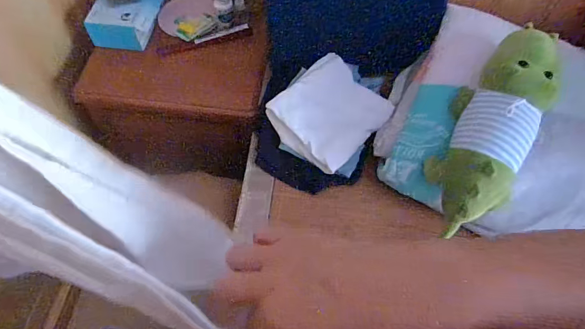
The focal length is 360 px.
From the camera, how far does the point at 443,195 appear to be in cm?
69.0

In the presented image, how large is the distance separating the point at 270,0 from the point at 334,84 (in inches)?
9.96

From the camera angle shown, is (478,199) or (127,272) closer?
(127,272)

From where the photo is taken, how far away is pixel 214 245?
282mm

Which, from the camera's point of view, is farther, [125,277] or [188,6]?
[188,6]

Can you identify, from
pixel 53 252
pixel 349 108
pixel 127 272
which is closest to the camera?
pixel 53 252

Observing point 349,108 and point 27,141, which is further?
point 349,108

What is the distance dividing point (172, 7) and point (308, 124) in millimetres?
547

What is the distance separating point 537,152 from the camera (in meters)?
0.753

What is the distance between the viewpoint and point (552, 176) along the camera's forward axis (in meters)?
0.746

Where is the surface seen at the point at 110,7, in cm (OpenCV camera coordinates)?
(-49.1, -42.2, 93.3)

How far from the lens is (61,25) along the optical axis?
95.2 centimetres

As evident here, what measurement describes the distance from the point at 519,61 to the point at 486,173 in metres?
0.204

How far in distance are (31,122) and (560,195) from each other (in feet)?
2.795

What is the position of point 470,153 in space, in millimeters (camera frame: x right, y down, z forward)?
(294, -18, 652)

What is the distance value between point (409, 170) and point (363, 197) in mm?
103

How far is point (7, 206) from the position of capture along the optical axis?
0.166 m

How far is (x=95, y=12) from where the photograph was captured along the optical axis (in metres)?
0.919

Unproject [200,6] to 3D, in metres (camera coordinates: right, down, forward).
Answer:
(-0.260, -0.441, 1.002)

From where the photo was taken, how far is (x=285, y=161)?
0.803 metres

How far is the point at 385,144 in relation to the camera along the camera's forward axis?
2.596ft

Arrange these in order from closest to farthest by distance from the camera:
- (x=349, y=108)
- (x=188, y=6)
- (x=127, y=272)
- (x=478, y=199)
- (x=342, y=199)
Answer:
(x=127, y=272) → (x=478, y=199) → (x=342, y=199) → (x=349, y=108) → (x=188, y=6)

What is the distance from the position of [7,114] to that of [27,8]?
0.892 m
